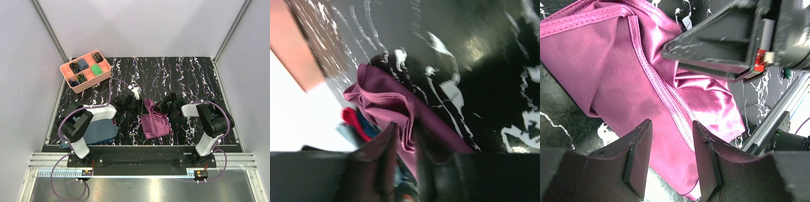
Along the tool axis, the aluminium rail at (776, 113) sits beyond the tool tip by 0.170 m.
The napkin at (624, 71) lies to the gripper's left.
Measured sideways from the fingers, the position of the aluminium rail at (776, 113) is 0.260 m to the right.
